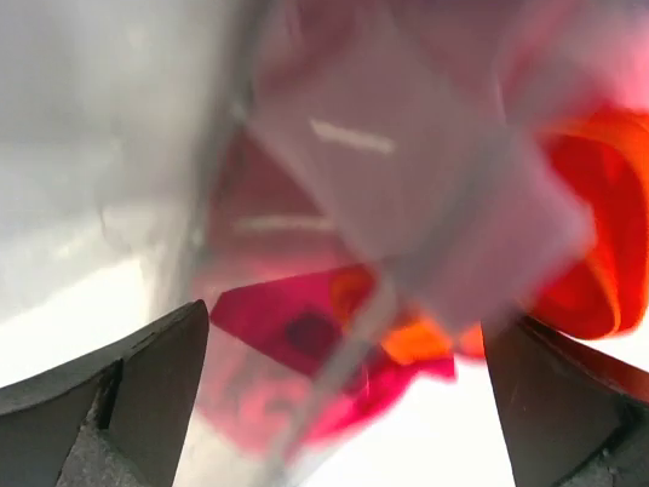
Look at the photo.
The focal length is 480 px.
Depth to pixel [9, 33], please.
0.094m.
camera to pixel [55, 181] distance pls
0.124m.
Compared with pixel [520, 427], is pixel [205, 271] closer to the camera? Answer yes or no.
No.
